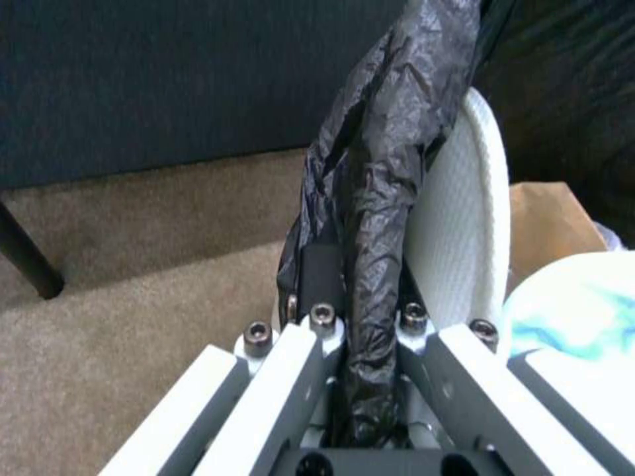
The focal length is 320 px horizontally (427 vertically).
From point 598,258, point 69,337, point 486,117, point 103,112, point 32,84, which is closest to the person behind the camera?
point 486,117

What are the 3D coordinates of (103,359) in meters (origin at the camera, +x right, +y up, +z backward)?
(-0.265, -0.116, -0.401)

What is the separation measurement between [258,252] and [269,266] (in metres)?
0.024

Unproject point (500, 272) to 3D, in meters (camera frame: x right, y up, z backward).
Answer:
(0.062, -0.009, -0.109)

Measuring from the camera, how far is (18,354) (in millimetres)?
381

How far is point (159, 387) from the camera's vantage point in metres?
0.405

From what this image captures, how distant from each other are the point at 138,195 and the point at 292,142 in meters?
0.294

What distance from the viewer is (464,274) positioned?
12.4 cm

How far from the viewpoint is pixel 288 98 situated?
0.303 m

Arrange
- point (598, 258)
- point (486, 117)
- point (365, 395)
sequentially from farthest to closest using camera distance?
point (598, 258) → point (486, 117) → point (365, 395)

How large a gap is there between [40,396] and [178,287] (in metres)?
0.173

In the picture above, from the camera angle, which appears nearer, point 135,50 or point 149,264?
point 135,50

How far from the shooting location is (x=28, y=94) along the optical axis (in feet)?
0.714

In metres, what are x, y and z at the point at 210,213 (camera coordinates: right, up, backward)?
(-0.169, 0.026, -0.518)

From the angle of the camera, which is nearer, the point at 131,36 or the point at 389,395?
the point at 389,395

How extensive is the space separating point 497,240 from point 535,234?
0.114 m

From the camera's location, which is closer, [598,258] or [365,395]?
[365,395]

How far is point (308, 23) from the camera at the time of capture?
0.263 m

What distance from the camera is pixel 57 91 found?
8.79 inches

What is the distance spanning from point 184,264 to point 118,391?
147 mm

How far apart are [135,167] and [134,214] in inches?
8.95

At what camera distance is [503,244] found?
10.8 centimetres

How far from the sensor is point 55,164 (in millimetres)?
255
